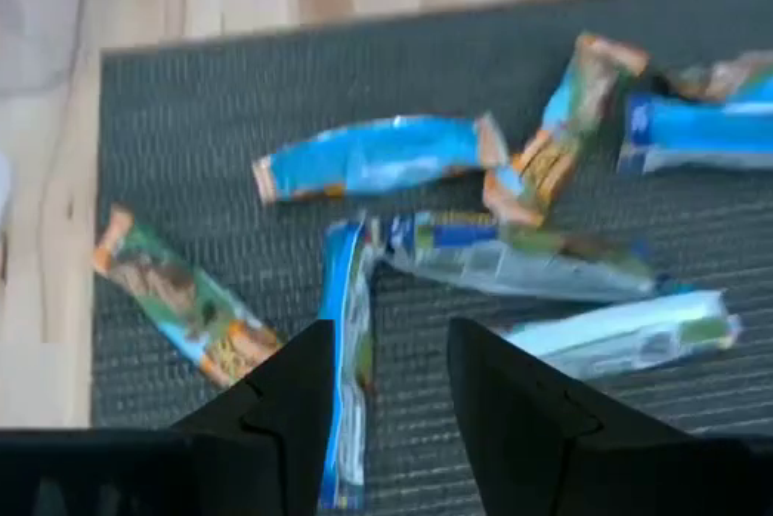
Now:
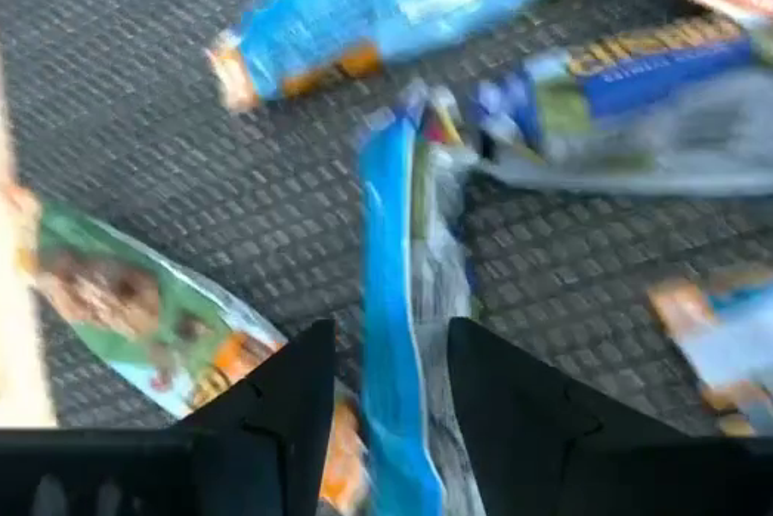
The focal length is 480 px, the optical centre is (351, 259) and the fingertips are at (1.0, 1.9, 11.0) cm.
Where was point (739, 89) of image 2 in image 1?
[499, 247]
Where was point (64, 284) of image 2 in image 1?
[139, 273]
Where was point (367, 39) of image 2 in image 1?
[340, 181]
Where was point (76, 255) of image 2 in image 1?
[150, 258]
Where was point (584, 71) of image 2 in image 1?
[436, 224]
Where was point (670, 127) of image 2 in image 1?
[470, 257]
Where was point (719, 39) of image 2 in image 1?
[490, 225]
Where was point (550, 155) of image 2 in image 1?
[416, 259]
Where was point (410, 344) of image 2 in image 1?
[338, 333]
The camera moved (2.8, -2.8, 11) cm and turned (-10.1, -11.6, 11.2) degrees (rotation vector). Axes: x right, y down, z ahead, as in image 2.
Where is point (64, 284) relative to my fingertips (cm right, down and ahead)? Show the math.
In image 1: (139, 273)
Lens distortion: small
With the camera's turn undone = (139, 273) rotated by (10.1, 11.6, -11.2) degrees = (244, 220)
Parallax in x = 244 - 64 = 180 px
Pixels from centre = 244 - 351 = -107 px
Depth = (focal length × move right - pixels from centre × move ahead) / parallax = (480 × 2.8 - (-107) × 11) / 180 = (1344 - (-1177)) / 180 = 2521 / 180 = 14.0 cm
Right of the camera = (x - centre x) × depth / focal length = (64 - 351) × 14.0 / 480 = -8.4 cm
Down from the camera = (y - centre y) × depth / focal length = (284 - 259) × 14.0 / 480 = 0.7 cm
Offset = (right, down, depth) - fingertips = (-8.4, 0.7, 14.0) - (1.0, 1.9, 11.0) = (-9.4, -1.2, 3.0) cm
If I closed now, would that point be between the fingertips? no
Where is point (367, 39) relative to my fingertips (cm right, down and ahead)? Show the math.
In image 1: (340, 181)
Lens distortion: small
With the camera's turn undone = (340, 181) rotated by (10.1, 11.6, -11.2) degrees = (415, 83)
Parallax in x = 415 - 367 = 48 px
Pixels from centre = 415 - 351 = 64 px
Depth = (focal length × move right - pixels from centre × move ahead) / parallax = (480 × 2.8 - 64 × 11) / 48 = (1344 - 704) / 48 = 640 / 48 = 13.3 cm
Right of the camera = (x - centre x) × depth / focal length = (367 - 351) × 13.3 / 480 = 0.4 cm
Down from the camera = (y - centre y) × depth / focal length = (39 - 259) × 13.3 / 480 = -6.1 cm
Offset = (right, down, depth) - fingertips = (0.4, -6.1, 13.3) - (1.0, 1.9, 11.0) = (-0.6, -8.0, 2.3) cm
If I closed now, would that point be between the fingertips? no
